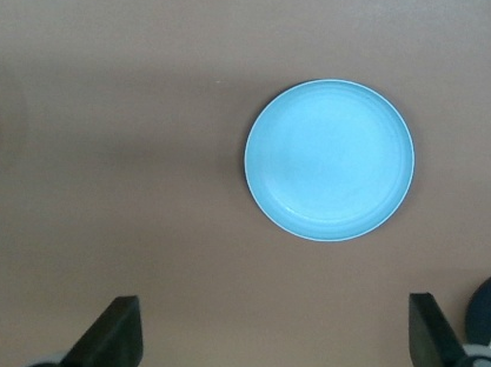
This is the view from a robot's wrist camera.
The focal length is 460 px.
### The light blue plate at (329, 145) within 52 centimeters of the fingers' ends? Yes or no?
Yes

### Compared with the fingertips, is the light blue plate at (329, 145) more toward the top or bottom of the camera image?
Top

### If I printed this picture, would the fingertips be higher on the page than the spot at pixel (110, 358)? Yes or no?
Yes

